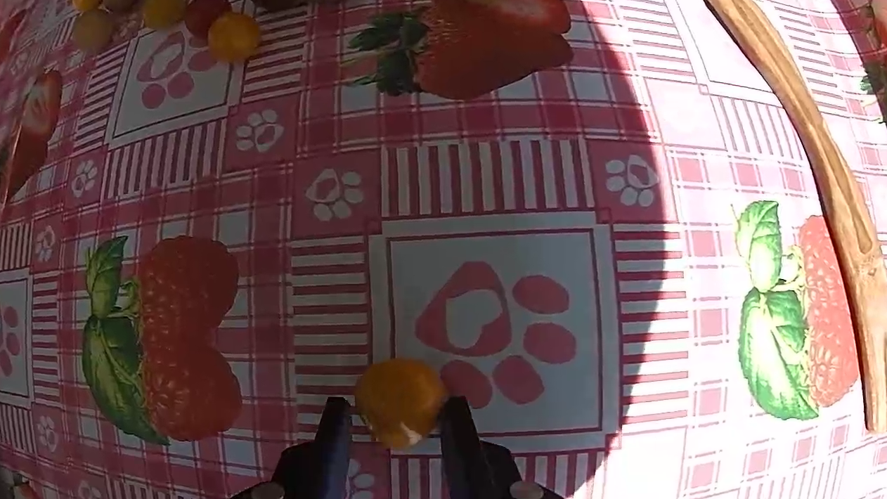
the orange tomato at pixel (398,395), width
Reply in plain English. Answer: My estimate is 2.4 centimetres.
